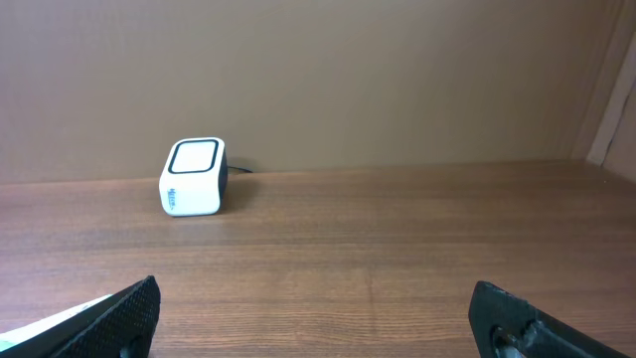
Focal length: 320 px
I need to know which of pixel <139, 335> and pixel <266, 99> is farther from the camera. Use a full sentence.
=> Of pixel <139, 335> and pixel <266, 99>, the one farther from the camera is pixel <266, 99>.
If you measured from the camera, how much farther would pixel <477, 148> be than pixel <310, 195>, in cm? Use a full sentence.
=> Taking pixel <310, 195> as the reference, pixel <477, 148> is farther away by 8.3cm.
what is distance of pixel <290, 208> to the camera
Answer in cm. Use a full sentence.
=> The estimated depth of pixel <290, 208> from the camera is 50.5cm.
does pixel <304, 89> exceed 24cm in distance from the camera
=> Yes
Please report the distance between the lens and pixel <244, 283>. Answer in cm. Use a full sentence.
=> Pixel <244, 283> lies at roughly 35.9cm from the camera.
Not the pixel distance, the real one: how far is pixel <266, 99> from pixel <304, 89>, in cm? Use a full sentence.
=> Measured point to point, pixel <266, 99> and pixel <304, 89> are 7.0cm apart.
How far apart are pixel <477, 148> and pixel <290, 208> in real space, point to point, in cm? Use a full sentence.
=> distance from pixel <477, 148> to pixel <290, 208> is roughly 38.6cm
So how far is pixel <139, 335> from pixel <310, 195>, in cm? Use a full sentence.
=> In the real scene, pixel <139, 335> and pixel <310, 195> are separated by 45.7cm, point to point.
